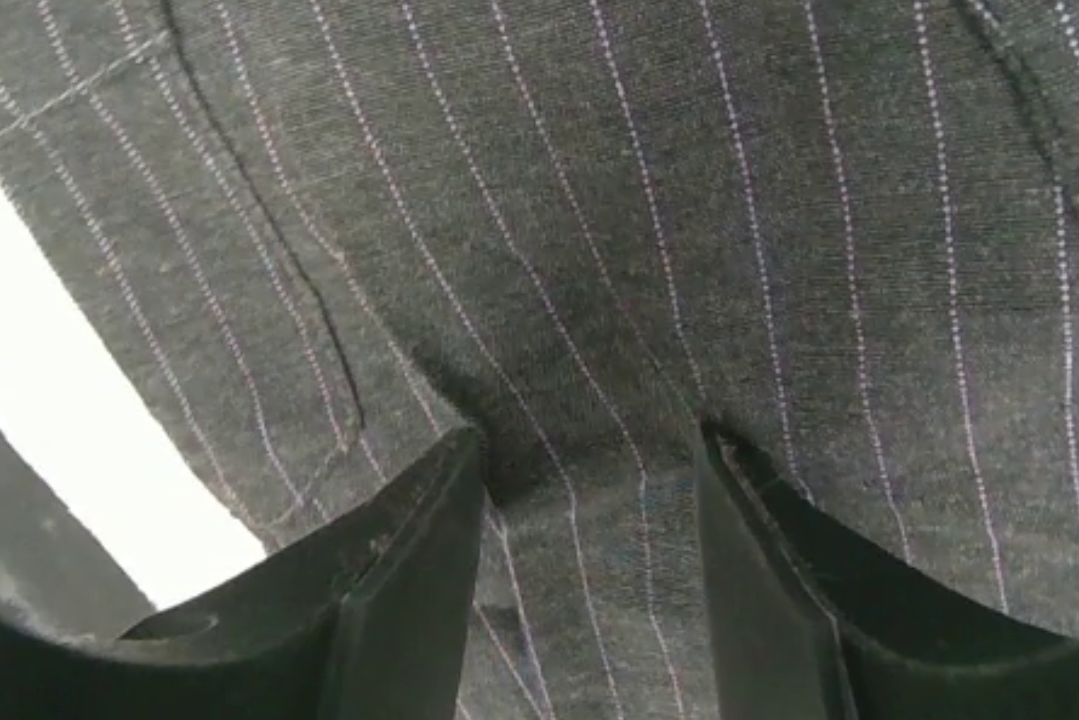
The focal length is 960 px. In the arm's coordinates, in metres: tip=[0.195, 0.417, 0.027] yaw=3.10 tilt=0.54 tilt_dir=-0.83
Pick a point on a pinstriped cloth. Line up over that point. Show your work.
Pinstriped cloth: at (878, 98)
Going straight down, the gripper lands at: (593, 442)
Offset right in the picture ≈ 0.036 m
Offset up in the picture ≈ 0.059 m
Picture right, in the arm's axes = (cos(yaw), sin(yaw)) = (cos(3.10), sin(3.10)) = (-0.999, 0.042)
Picture up, in the arm's axes = (-sin(yaw), cos(yaw)) = (-0.042, -0.999)
Move = offset right · picture right + offset up · picture up = 0.036 · (-0.999, 0.042) + 0.059 · (-0.042, -0.999) = (-0.038, -0.057) m
New position = tip + move = (0.195, 0.417) + (-0.038, -0.057) = (0.157, 0.360) m
Length of the move = √((-0.038)² + (-0.057)²) = 0.069 m
Lined up before the move (within 0.02 m)? 0.069 ≥ 0.02, so no
